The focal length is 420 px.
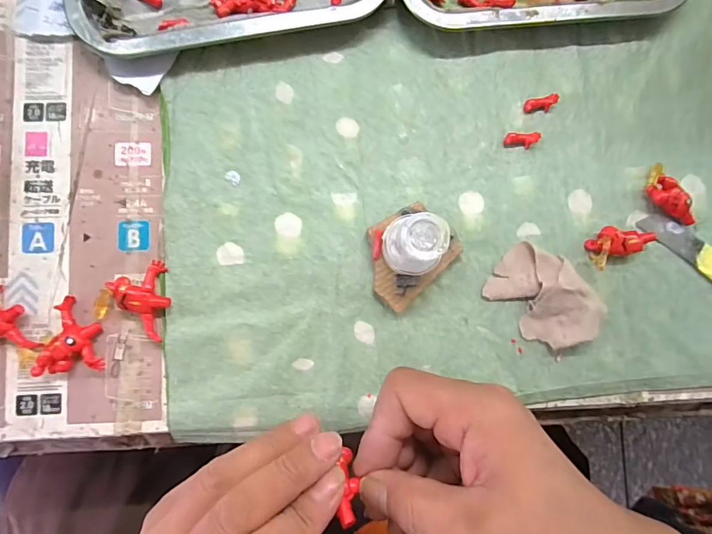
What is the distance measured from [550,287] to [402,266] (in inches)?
3.81

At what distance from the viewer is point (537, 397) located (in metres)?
0.279

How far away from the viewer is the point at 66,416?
26.3cm

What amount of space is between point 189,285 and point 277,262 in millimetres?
59

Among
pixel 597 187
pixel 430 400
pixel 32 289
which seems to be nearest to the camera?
pixel 430 400

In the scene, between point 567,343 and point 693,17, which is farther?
point 693,17

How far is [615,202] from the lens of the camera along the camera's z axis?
0.295 metres

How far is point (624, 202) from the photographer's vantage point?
11.63 inches

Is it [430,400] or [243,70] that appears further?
[243,70]

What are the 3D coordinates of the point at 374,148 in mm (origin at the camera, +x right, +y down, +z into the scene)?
(13, -82, 289)

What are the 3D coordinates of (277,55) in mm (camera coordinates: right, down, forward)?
(-55, -147, 290)

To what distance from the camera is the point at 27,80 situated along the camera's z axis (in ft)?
0.917

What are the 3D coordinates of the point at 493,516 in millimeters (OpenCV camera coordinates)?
(52, 95, 158)

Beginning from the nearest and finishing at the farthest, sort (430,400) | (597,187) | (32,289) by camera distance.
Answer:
(430,400), (32,289), (597,187)

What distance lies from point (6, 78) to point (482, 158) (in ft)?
1.070

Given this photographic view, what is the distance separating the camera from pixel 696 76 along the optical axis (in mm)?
307

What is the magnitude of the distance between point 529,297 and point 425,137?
131mm

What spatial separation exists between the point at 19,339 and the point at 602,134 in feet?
1.349

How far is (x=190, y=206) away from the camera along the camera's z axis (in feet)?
0.909

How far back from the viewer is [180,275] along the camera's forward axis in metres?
0.272

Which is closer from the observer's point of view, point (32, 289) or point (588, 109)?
point (32, 289)

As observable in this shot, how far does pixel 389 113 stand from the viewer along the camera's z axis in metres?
0.291

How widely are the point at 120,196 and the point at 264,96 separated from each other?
4.60 inches
